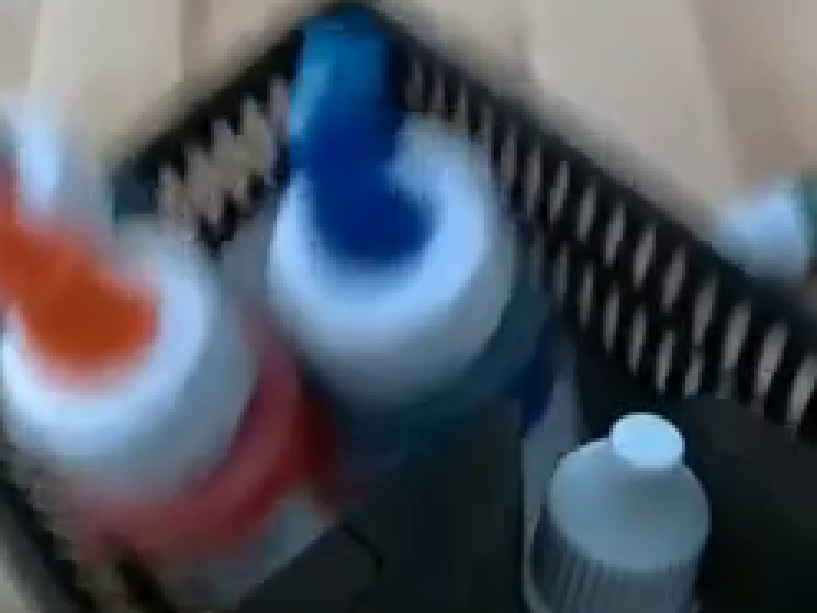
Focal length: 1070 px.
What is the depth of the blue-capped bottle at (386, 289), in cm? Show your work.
True size ≈ 3.0 cm
Edge pixels: (288, 330), (513, 237)
Size in the image = √((513 - 288)² + (330 - 237)²) = 243 px
Depth = focal length · true size / size in the image = 1070 · 3.0 / 243 = 13.2 cm
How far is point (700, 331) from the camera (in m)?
0.183
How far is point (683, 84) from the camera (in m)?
0.254
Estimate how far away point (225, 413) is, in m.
0.125
